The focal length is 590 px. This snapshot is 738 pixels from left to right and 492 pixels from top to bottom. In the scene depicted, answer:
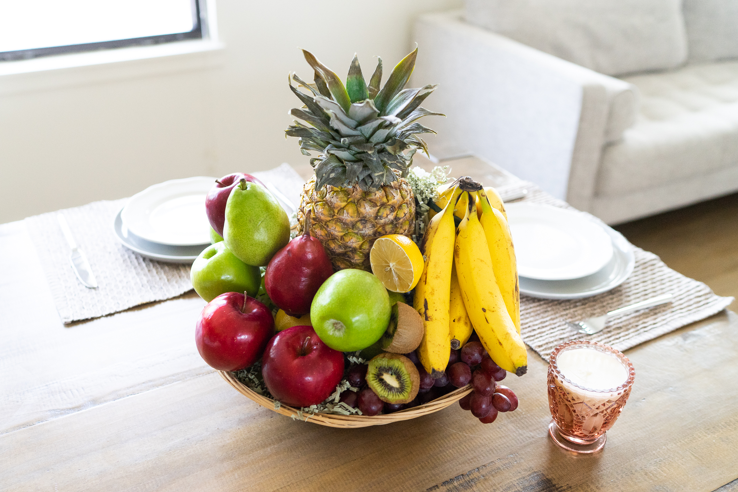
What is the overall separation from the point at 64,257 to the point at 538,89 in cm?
166

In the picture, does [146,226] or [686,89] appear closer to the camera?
[146,226]

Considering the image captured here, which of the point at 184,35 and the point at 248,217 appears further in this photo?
the point at 184,35

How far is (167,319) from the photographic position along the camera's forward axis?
97 centimetres

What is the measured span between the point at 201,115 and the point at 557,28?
1536mm

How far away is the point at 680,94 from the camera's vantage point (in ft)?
8.26

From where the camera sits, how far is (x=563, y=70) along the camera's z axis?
204 cm

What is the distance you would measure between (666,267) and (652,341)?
249mm

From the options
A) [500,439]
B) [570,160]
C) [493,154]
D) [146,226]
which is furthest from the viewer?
[493,154]

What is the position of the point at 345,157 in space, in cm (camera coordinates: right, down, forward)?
(-3, -11, 76)

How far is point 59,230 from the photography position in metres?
1.19

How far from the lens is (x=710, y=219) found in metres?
2.70

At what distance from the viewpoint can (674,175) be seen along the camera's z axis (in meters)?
2.24

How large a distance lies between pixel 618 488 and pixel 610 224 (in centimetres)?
188

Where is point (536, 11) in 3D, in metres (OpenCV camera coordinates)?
(0.69, -0.97, 2.43)

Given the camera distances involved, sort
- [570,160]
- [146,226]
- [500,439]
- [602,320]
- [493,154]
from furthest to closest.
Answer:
[493,154]
[570,160]
[146,226]
[602,320]
[500,439]

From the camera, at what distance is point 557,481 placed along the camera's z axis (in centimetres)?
71

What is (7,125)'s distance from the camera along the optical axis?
2.14m

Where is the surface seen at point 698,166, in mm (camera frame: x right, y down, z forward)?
(1273, -308, 2276)

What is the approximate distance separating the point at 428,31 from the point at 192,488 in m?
2.33

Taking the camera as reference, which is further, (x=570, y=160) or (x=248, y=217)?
(x=570, y=160)

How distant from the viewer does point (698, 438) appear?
0.76 metres

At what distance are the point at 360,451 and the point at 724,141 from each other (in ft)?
7.12
